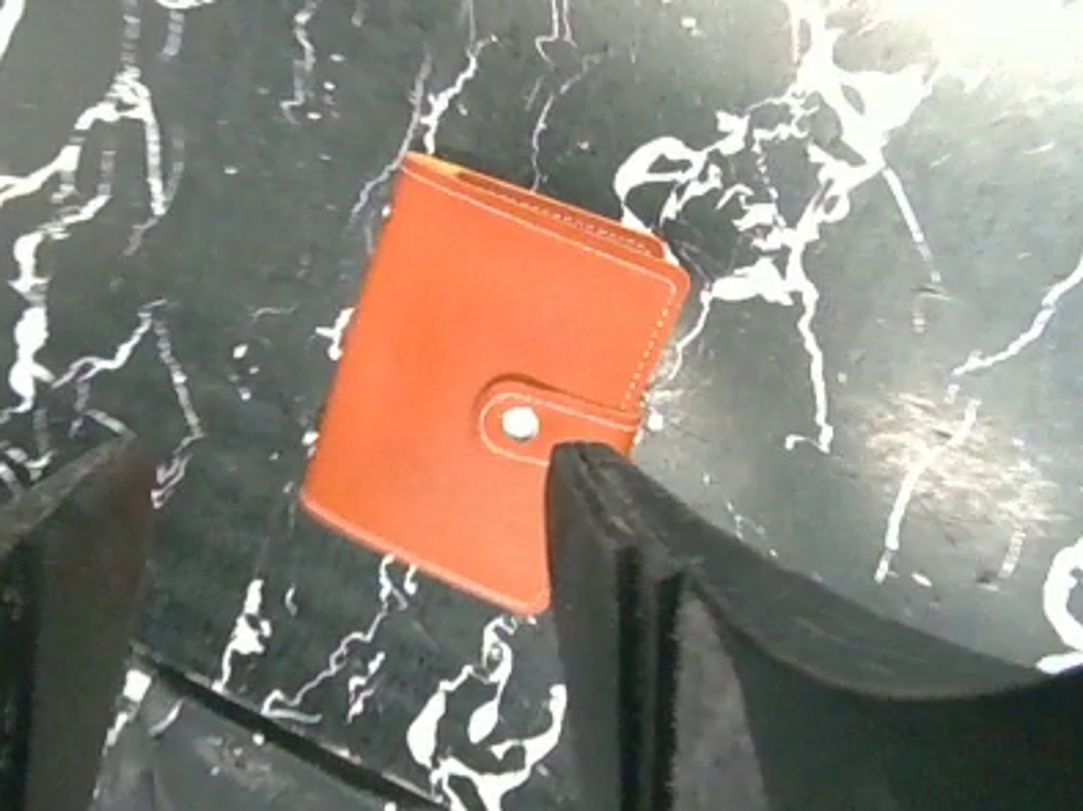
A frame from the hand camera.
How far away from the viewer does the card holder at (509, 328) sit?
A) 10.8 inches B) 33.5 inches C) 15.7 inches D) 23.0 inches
A)
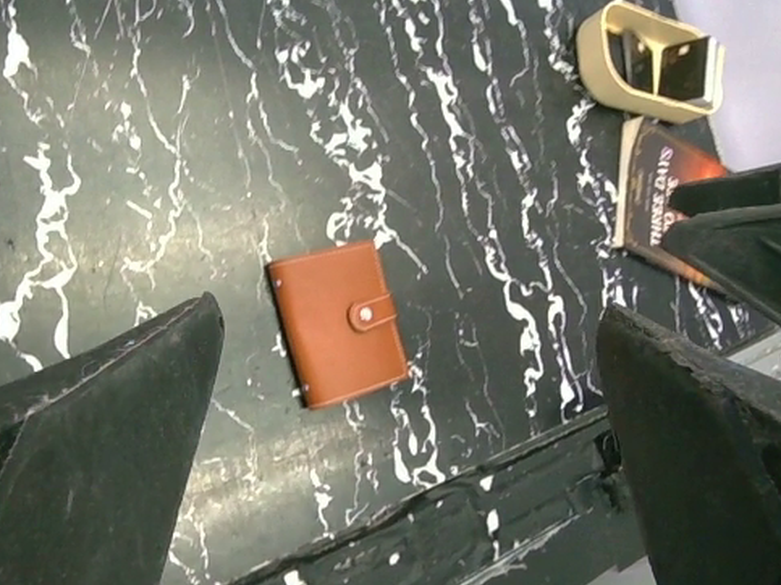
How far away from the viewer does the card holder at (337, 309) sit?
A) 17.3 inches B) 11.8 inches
A)
